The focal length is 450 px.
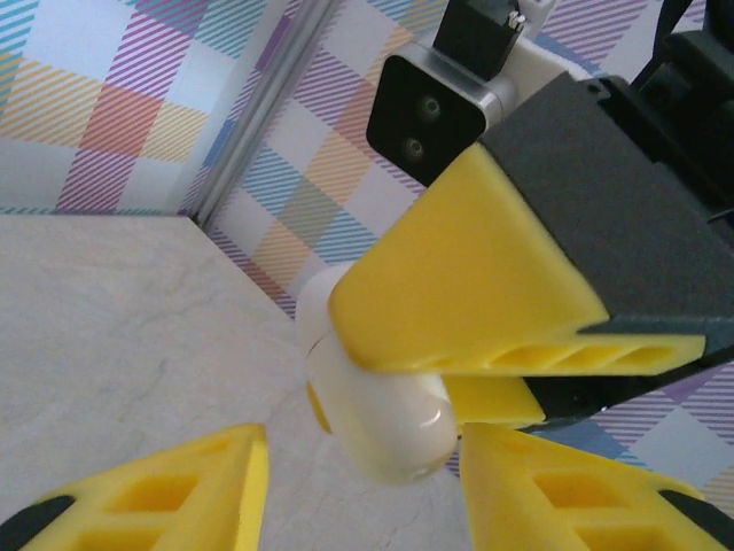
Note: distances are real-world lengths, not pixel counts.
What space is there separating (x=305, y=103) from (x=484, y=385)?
683 mm

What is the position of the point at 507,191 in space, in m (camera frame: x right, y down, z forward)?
(0.023, -0.014, 0.071)

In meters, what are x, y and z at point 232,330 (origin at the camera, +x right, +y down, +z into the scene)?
(-0.163, 0.067, 0.571)

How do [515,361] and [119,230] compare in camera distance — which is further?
[119,230]

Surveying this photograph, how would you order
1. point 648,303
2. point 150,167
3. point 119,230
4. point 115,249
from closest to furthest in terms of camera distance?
point 648,303, point 115,249, point 119,230, point 150,167

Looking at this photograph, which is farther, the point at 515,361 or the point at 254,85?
the point at 254,85

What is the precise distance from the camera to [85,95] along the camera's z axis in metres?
0.503

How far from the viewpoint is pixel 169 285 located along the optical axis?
567 mm

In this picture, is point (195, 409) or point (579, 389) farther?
point (195, 409)

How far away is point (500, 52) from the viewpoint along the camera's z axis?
134 millimetres

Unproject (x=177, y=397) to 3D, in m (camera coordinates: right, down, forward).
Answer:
(-0.178, 0.117, 0.434)

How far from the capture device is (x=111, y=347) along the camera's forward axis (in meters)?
0.435

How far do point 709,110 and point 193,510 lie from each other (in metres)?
0.127

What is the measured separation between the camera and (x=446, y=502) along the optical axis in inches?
21.65

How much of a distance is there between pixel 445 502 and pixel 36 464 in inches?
17.00

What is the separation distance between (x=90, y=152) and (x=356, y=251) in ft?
1.260

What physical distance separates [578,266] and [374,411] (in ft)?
0.125

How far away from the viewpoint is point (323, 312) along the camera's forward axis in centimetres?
8.0

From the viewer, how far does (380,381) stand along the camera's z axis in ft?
0.240

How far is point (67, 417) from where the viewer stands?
352 mm

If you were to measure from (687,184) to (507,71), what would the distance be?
68 mm

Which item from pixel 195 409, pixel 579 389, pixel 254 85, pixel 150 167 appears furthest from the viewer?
pixel 254 85

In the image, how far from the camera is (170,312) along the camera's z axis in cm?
52.7
